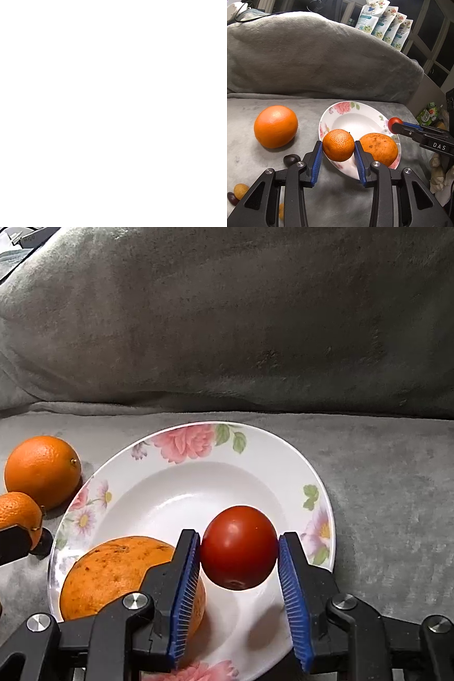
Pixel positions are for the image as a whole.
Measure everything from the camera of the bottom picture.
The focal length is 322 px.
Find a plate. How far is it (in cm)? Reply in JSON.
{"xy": [181, 484], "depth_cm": 22.5}
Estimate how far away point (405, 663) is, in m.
0.06
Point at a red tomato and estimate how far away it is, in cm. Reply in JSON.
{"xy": [239, 546], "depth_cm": 11.1}
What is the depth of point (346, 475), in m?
0.21
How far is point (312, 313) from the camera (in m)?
0.20
